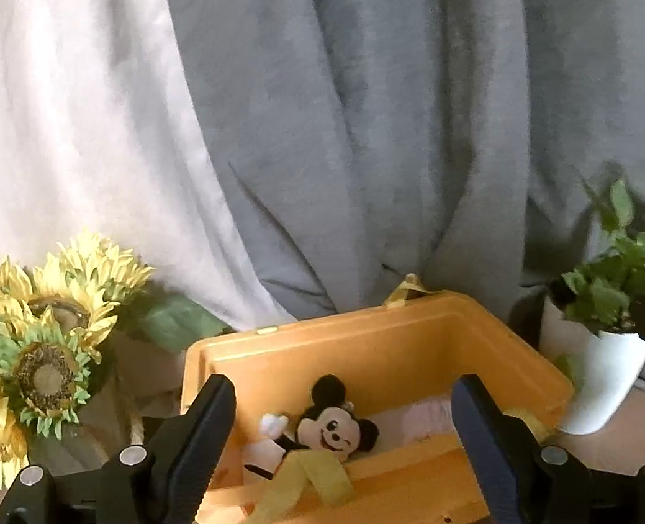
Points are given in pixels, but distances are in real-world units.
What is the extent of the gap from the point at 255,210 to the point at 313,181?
10.9cm

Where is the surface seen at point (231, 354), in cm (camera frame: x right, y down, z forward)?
(-8.7, 8.7, 34.9)

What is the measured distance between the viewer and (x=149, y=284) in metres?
0.374

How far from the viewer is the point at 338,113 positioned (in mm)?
316

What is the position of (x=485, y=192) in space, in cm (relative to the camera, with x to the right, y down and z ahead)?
(15.3, -6.7, 33.5)

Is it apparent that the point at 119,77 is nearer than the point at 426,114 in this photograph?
Yes

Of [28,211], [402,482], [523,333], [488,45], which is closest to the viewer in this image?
[402,482]

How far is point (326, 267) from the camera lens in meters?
0.398

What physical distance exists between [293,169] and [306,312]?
0.207 m

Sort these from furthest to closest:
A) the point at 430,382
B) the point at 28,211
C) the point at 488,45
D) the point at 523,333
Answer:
1. the point at 523,333
2. the point at 430,382
3. the point at 28,211
4. the point at 488,45

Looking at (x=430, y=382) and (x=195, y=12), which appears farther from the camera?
(x=430, y=382)

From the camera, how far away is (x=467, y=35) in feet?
0.962

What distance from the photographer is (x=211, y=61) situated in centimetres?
32.4

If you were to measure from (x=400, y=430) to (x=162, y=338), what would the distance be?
10.40 inches

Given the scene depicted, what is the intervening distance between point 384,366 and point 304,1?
360 millimetres

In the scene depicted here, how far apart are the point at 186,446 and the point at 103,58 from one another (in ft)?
1.079

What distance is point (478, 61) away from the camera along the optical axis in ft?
0.951

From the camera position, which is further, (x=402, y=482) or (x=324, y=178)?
(x=324, y=178)

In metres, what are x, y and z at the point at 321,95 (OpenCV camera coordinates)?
(-0.002, -0.142, 0.305)

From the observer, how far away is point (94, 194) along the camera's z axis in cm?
32.5

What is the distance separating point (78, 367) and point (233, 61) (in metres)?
0.278

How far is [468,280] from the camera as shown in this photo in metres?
0.398

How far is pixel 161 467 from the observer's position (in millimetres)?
71
